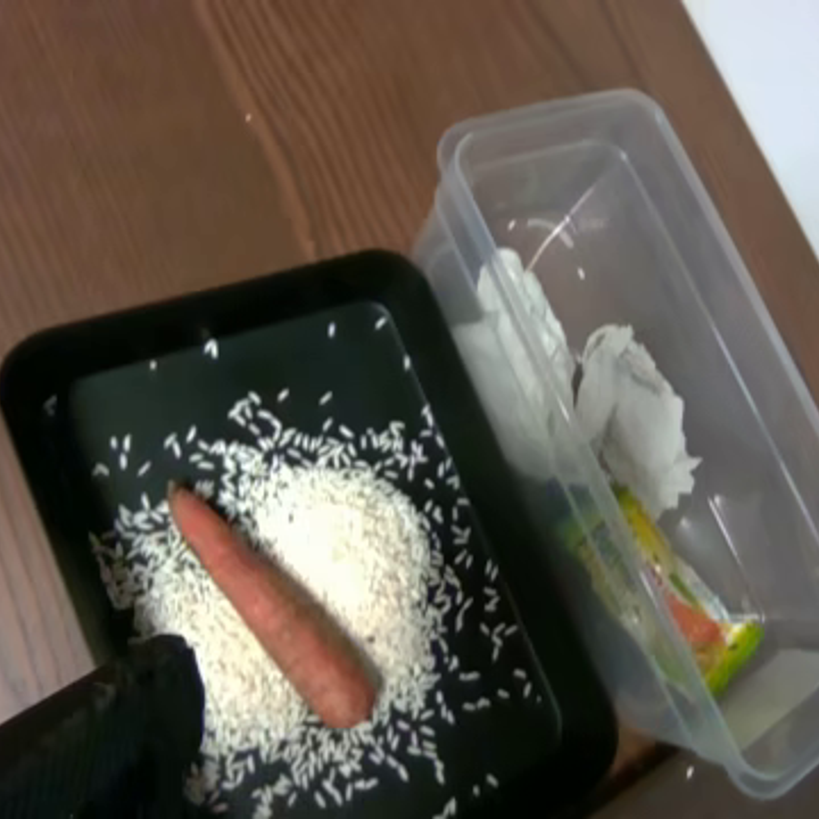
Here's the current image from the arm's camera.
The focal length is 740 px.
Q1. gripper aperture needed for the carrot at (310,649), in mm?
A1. 26 mm

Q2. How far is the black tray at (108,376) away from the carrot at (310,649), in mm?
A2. Straight line: 153 mm.

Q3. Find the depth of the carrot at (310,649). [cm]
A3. The camera is 31.3 cm from the carrot at (310,649).

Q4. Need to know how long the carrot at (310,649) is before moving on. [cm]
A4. Probably 12.8 cm.

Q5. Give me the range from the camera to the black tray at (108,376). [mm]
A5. Roughly 331 mm.

